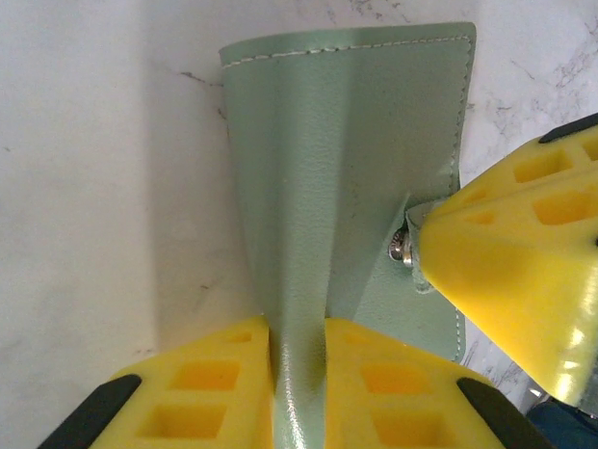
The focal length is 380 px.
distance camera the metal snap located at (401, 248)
Approximately 95 millimeters.
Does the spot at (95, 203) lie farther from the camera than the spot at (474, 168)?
Nope
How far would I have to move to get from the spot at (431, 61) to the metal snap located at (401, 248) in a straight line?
About 45 millimeters, straight-line.
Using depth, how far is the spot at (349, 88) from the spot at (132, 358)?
roughly 69 millimeters
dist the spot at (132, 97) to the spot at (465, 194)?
About 73 millimeters, straight-line.
